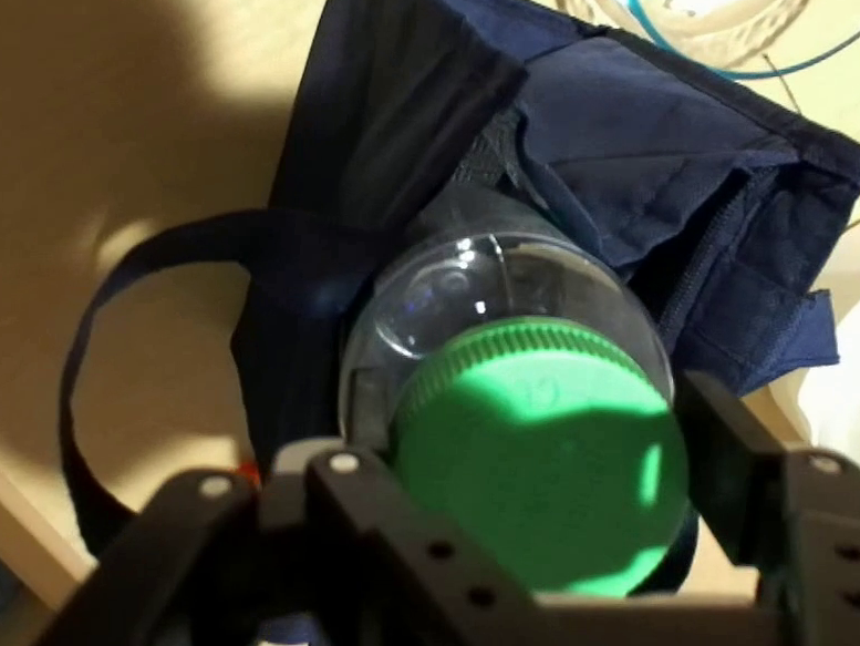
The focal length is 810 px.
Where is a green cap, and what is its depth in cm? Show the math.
Position in the image: (538, 442)
Edges: (432, 357), (670, 543)
Size in pixels = √((670 - 432)² + (543 - 357)²) = 302 px
Physical size ≈ 5.7 cm
Depth = focal length · physical size / size in pixels = 810 · 5.7 / 302 = 15.3 cm
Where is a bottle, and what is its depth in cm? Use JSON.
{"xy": [504, 367], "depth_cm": 14.5}
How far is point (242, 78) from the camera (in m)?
0.420
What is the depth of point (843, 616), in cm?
8.4
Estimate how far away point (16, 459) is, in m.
0.518
